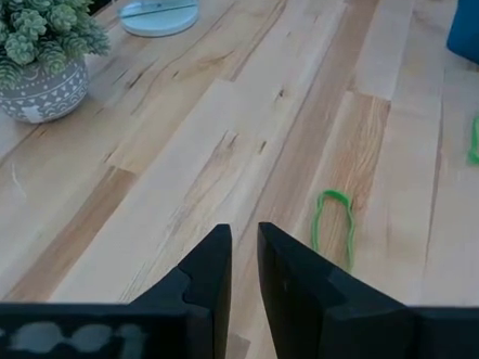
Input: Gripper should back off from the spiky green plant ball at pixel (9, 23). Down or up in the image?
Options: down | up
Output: down
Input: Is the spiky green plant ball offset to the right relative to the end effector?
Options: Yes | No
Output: No
